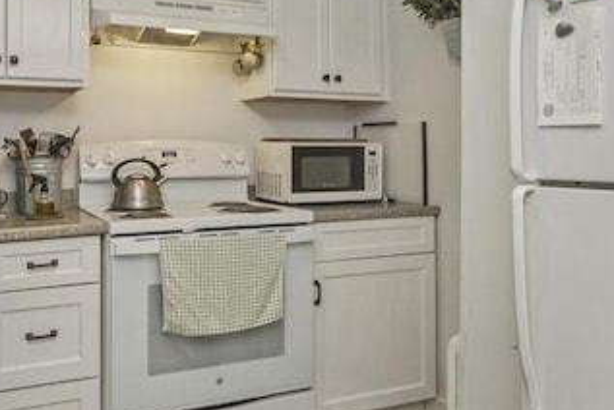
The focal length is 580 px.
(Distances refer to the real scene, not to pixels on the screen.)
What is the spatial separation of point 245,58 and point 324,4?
486mm

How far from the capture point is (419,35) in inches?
115

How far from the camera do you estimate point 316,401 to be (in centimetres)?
261

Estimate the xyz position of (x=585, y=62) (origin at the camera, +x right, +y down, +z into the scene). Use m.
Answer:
(0.60, -0.32, 1.36)

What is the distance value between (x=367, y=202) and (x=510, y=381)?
131cm

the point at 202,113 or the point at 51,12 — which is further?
the point at 202,113

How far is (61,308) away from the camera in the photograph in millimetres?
2030

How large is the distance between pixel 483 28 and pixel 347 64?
1280 mm

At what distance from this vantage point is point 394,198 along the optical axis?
311 centimetres

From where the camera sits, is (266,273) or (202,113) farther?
(202,113)

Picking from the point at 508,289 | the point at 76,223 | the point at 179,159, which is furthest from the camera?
the point at 179,159

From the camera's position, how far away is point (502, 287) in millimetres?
1773

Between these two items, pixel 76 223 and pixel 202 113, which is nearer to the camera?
pixel 76 223

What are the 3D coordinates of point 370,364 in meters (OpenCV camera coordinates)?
(0.26, 0.70, 2.76)

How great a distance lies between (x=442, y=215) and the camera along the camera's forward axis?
2888 millimetres

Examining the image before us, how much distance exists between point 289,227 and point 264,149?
61 centimetres

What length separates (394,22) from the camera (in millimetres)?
3067

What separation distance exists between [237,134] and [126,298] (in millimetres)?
1254

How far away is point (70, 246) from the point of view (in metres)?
2.02

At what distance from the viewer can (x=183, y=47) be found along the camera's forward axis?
2.83 metres

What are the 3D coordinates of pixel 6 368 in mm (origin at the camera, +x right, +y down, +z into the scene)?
(-1047, 567, 1949)

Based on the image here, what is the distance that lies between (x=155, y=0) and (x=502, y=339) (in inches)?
71.5

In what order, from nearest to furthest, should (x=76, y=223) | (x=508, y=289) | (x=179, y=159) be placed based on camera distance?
(x=508, y=289)
(x=76, y=223)
(x=179, y=159)
